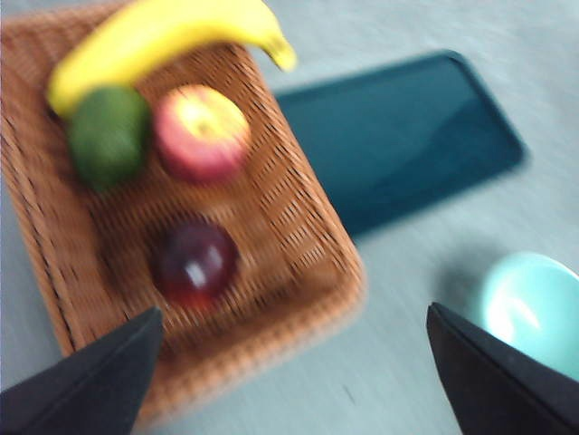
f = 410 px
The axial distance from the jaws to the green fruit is 18.7cm.
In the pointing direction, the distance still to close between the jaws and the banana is 23.9cm.
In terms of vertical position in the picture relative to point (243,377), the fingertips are further up.
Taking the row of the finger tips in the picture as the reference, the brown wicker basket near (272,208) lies above it.
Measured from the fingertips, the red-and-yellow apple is 20.5cm away.
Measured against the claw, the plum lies left.
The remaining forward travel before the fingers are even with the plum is 13.3cm.
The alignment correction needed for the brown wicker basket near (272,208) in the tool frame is 2.1cm to the left and 4.2cm down.
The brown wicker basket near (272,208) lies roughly 22.5cm from the fingertips.
